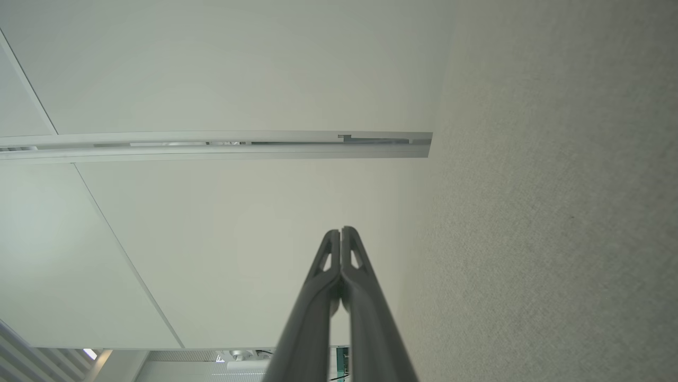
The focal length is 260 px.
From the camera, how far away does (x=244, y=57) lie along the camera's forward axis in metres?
0.517

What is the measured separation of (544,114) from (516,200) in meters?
0.057

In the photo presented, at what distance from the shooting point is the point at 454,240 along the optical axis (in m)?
0.268

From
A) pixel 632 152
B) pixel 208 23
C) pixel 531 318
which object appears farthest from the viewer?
pixel 208 23

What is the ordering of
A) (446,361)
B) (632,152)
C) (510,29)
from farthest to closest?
(446,361) > (510,29) > (632,152)

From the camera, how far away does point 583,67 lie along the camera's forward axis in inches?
5.19

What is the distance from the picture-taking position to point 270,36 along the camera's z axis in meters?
0.502

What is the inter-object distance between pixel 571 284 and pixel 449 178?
16.7cm

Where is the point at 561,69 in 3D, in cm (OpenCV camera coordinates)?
(12.9, -8.2, 14.6)

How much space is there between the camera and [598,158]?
12.5 centimetres

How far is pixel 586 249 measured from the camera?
12.8 centimetres

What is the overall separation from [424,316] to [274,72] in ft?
1.721

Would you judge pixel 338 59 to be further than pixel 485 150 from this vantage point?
Yes

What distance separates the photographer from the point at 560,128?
147mm

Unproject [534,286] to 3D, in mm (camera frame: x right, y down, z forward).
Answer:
(122, 47, 161)

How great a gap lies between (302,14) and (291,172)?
1.056 ft

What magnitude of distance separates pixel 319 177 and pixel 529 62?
51.5cm

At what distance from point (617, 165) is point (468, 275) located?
0.485 ft

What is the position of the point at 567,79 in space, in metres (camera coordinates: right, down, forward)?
(0.128, -0.074, 0.142)

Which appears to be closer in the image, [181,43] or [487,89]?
[487,89]

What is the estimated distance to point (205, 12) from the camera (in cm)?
48.0

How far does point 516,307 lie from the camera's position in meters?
0.175
